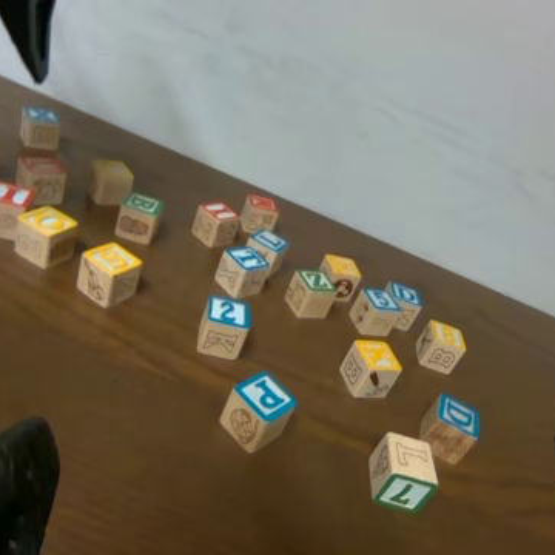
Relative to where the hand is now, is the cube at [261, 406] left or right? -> I'd say left.
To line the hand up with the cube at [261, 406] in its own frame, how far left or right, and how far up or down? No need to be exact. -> Move the gripper 25 mm to the left and 117 mm down.
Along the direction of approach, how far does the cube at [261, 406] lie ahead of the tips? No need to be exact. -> Looks like 159 mm.
